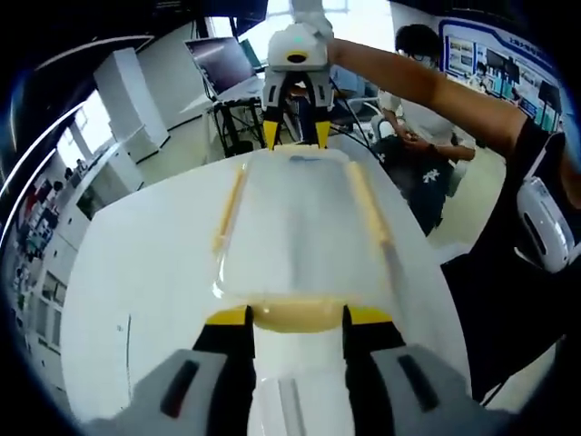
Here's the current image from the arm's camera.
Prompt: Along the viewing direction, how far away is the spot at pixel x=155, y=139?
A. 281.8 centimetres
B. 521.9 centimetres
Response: A.

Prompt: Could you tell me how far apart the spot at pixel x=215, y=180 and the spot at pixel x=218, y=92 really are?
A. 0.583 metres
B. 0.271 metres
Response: B.

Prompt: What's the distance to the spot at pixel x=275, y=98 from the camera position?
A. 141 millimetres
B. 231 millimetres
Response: B.

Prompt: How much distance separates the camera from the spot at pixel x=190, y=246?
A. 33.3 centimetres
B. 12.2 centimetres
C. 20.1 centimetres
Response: A.

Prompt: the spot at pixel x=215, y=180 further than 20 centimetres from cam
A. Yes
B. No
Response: A.

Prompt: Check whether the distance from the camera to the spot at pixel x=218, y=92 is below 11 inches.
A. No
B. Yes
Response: A.

